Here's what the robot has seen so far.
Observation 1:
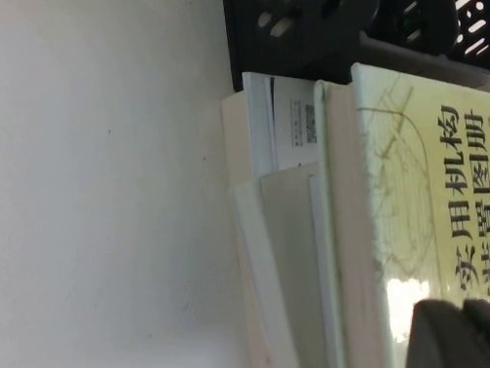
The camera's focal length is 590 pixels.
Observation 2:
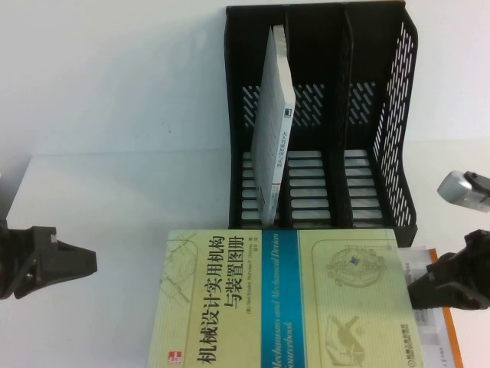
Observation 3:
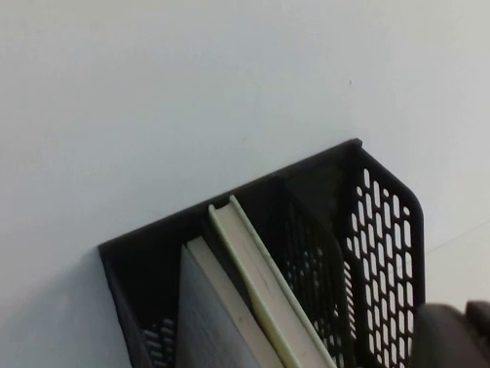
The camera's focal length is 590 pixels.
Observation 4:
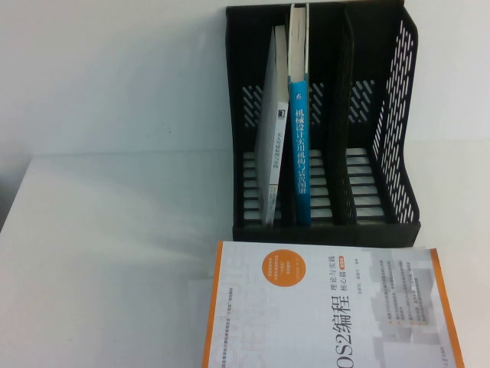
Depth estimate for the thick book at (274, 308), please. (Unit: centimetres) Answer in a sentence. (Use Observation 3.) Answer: The thick book at (274, 308) sits 41.6 cm from the camera.
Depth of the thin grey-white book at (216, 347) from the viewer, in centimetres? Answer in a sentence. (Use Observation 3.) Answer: Along the camera's viewing axis, the thin grey-white book at (216, 347) is 47.1 cm out.
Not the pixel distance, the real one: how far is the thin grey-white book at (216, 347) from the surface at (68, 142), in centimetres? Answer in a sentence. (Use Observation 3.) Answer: The distance separating the thin grey-white book at (216, 347) and the surface at (68, 142) is roughly 21.0 cm.
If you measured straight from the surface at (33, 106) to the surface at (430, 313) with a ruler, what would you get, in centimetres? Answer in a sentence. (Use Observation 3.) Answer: The distance separating the surface at (33, 106) and the surface at (430, 313) is roughly 28.5 cm.
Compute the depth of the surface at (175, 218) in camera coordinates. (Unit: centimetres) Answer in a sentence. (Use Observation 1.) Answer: From the lens, the surface at (175, 218) is about 32.1 cm away.
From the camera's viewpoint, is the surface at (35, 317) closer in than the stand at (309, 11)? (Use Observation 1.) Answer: yep
